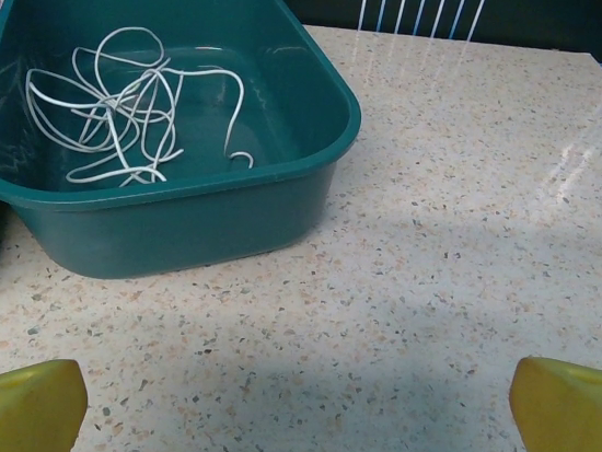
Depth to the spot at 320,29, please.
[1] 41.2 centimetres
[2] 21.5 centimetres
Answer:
[1]
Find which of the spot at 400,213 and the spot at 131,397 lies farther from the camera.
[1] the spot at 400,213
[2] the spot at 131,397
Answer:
[1]
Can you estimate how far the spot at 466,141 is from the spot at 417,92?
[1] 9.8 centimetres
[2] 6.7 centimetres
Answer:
[2]
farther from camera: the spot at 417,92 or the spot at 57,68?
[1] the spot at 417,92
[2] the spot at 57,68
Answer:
[1]
